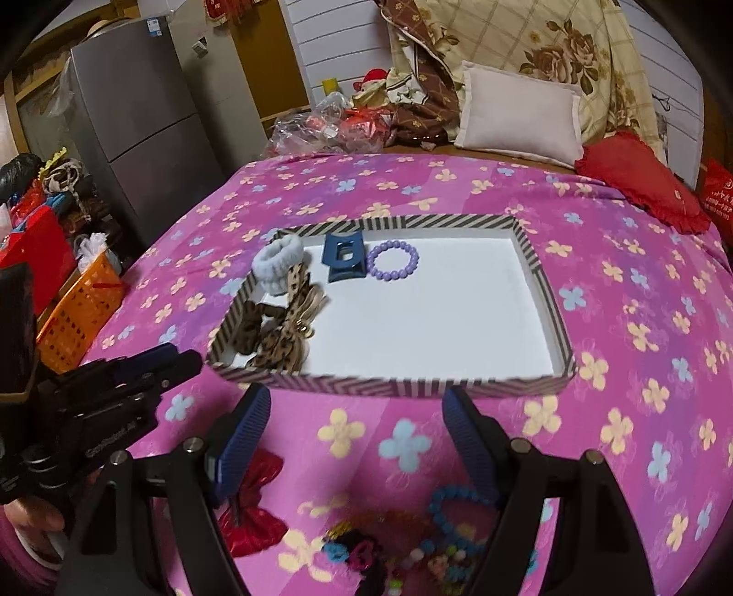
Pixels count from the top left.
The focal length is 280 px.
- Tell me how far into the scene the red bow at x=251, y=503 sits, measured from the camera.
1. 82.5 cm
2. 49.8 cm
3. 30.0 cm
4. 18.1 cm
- 4
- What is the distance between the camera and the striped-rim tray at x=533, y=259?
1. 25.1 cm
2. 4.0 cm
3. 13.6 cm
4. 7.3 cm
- 1
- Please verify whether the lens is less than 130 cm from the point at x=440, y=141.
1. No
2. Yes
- 2
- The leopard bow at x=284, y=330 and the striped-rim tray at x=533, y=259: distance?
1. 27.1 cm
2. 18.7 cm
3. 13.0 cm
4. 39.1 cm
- 1
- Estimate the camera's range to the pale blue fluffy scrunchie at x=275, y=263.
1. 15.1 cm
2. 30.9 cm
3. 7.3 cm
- 2
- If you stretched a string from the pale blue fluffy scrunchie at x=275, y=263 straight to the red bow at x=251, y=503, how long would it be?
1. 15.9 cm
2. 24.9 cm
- 2
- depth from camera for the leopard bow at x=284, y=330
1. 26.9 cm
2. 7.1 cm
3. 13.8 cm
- 1
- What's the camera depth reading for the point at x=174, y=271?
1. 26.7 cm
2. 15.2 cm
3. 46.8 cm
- 3
